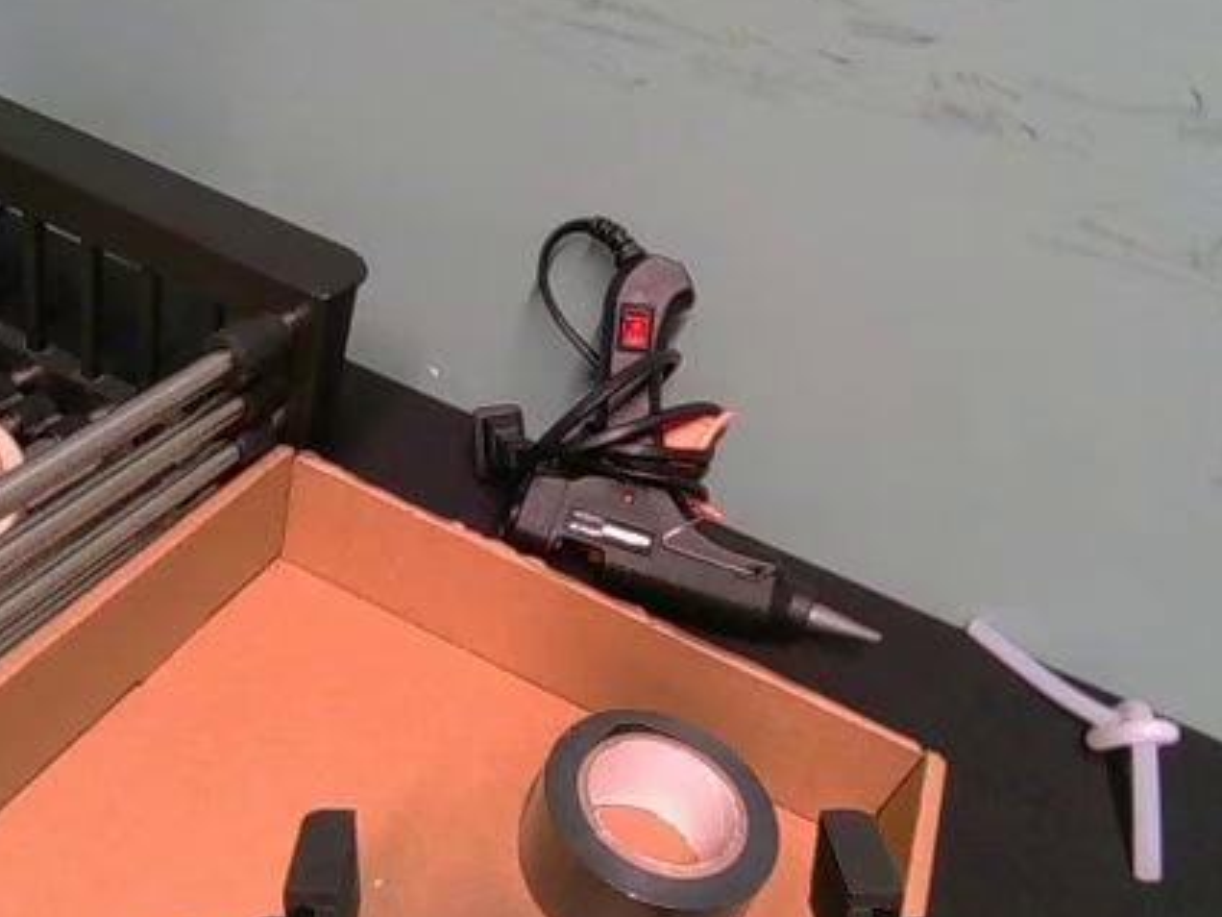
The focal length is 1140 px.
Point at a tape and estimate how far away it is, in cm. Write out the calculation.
Location: (635, 906)
Endpoints: (541, 773), (747, 905)
Size in pixels = √((747 - 541)² + (905 - 773)²) = 245 px
Actual size ≈ 5.6 cm
Distance = focal length · actual size / size in pixels = 1140 · 5.6 / 245 = 26.1 cm
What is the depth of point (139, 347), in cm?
35.2
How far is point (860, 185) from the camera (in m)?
0.340
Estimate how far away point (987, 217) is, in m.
0.330
